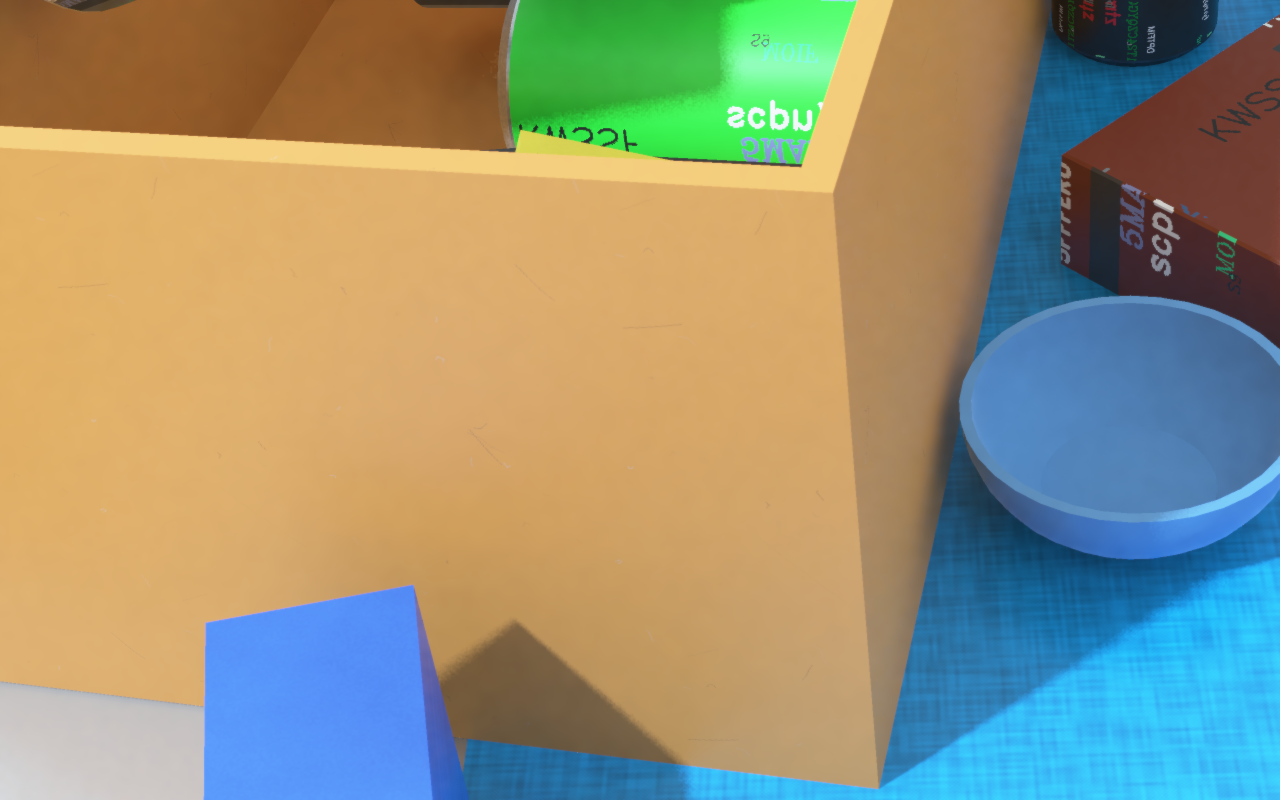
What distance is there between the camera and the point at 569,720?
1.768 feet

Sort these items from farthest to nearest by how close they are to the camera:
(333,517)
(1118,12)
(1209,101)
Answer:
(1118,12)
(1209,101)
(333,517)

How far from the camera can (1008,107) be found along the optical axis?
670 mm

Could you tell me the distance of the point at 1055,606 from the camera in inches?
22.19

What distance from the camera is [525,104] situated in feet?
2.216

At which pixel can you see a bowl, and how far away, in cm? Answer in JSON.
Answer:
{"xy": [1127, 424], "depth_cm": 60.3}

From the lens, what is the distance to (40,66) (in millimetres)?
630

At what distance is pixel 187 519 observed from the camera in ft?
1.722

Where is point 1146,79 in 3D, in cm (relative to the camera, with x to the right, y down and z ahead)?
(16.1, -10.2, 72.9)

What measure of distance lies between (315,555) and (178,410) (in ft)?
0.157

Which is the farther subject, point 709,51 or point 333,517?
point 709,51

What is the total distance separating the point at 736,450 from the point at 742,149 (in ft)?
0.706

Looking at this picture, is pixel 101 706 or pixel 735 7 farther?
pixel 735 7

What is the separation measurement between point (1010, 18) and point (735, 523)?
0.240 m

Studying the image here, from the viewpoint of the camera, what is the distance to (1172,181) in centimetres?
62.1

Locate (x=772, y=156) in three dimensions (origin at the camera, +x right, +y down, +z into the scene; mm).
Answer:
(38, -71, 664)

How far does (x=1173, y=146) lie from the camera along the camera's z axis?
2.077 feet
